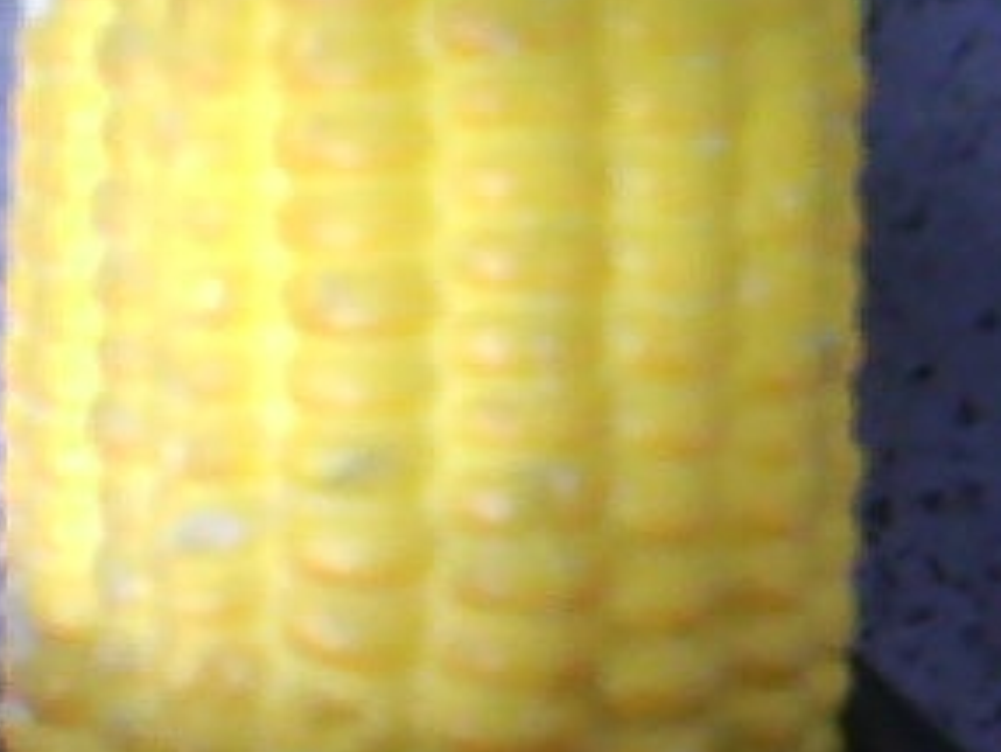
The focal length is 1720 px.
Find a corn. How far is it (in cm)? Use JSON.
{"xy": [435, 222], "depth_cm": 7.9}
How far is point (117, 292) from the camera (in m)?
0.084
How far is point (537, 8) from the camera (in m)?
0.080
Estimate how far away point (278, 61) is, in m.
0.080
